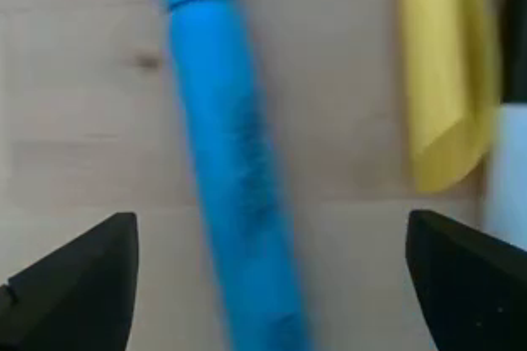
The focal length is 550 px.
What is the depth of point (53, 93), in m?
0.127
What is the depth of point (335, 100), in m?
0.118
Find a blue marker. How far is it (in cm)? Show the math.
Position in the image: (249, 228)
Opposite edges: (193, 159), (269, 144)
Apparent span = sqrt((269 - 193)**2 + (159 - 144)**2) = 77 px
Physical span ~ 1.6 cm
Depth = focal length * physical span / apparent span = 550 * 1.6 / 77 = 11.4 cm
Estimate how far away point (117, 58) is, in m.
0.124
